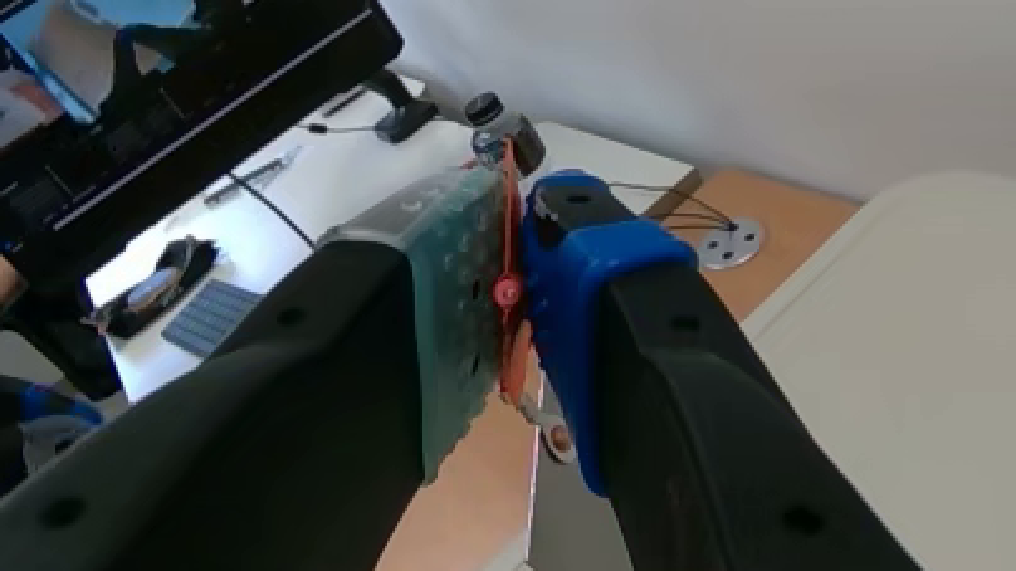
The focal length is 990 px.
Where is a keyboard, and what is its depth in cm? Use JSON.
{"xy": [222, 305], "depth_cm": 143.7}
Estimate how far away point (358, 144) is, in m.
1.73
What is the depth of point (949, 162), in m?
0.86
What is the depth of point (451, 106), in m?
1.78
